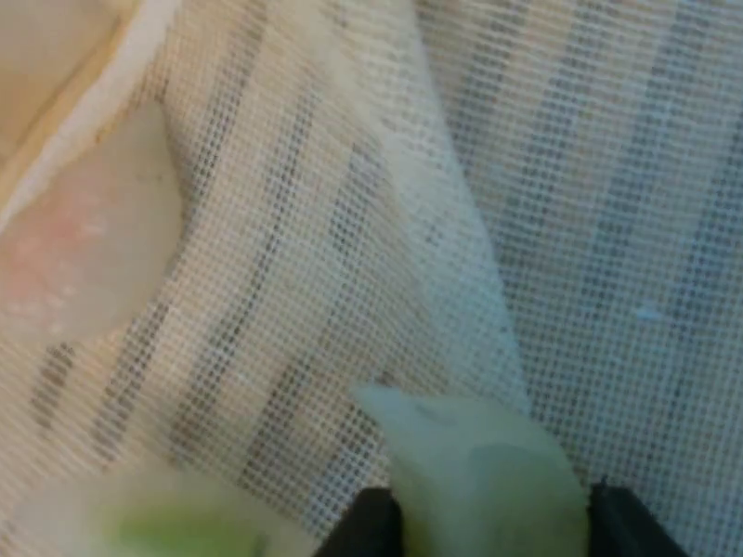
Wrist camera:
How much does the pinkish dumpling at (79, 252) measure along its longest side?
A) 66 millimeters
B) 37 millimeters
B)
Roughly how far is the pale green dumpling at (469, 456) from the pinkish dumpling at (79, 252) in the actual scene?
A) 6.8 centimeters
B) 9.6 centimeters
A)
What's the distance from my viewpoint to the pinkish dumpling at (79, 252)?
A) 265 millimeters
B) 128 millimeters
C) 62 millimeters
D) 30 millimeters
B)
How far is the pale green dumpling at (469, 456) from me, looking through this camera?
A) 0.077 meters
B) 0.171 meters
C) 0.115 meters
C)
